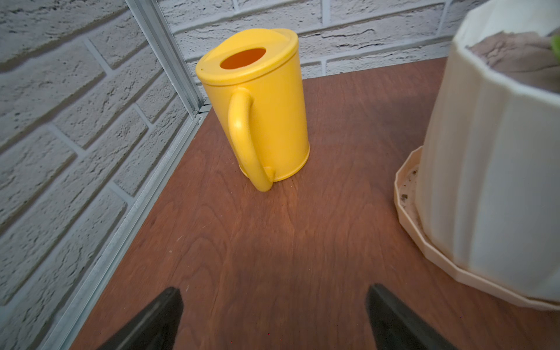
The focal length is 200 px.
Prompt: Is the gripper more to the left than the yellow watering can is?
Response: no

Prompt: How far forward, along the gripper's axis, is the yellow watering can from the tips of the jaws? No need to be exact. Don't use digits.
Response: thirteen centimetres

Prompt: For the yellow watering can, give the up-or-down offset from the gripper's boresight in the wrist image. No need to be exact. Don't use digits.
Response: up by seven centimetres

